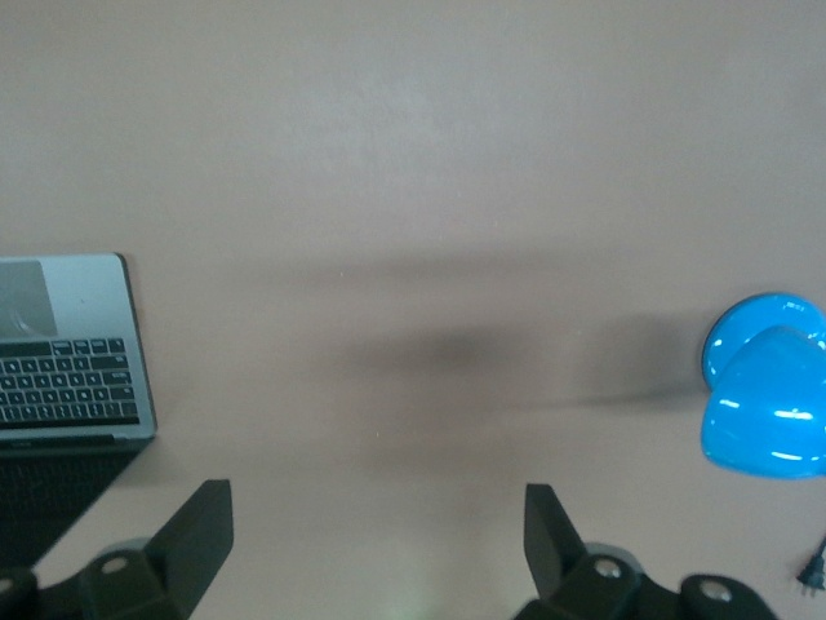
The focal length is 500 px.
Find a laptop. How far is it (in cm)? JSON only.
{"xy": [75, 399], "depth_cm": 55.6}
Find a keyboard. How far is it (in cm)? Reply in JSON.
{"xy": [56, 381], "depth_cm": 55.0}
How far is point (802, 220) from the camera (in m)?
0.526
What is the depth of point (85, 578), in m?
0.098
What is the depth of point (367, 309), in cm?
54.2
